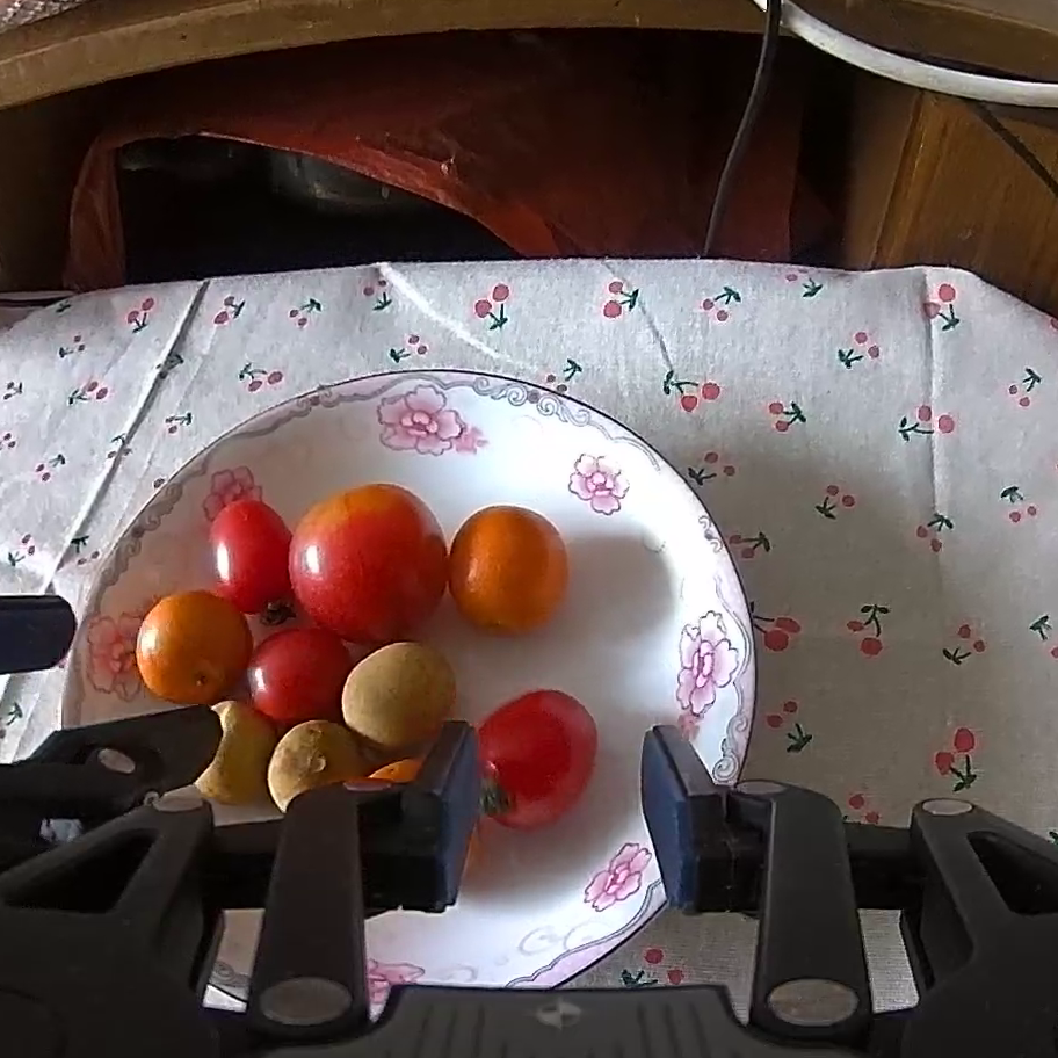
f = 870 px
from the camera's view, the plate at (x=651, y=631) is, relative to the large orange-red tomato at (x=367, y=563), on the right.
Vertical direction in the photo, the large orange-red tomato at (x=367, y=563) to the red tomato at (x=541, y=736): down.
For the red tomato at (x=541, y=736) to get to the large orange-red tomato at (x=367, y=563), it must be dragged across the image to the left.
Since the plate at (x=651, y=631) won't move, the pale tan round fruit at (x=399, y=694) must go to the right in the image to meet it.
